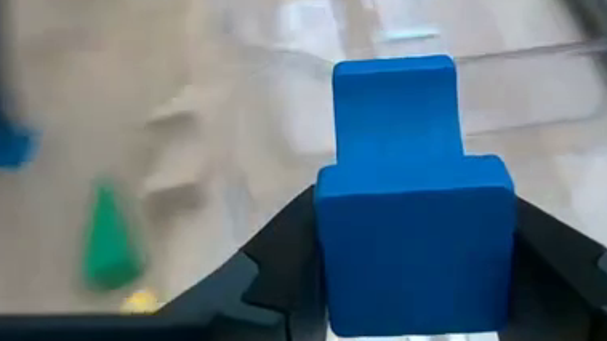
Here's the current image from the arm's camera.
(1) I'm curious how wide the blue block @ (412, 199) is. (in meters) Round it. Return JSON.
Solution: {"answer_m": 0.03}
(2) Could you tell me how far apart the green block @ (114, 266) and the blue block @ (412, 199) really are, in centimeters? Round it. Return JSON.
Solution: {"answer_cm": 24}
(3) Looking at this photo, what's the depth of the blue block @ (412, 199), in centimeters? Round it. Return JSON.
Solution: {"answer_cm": 8}
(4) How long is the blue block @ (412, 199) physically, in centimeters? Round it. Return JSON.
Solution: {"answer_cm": 5}
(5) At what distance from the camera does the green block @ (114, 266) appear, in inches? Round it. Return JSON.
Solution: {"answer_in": 10}
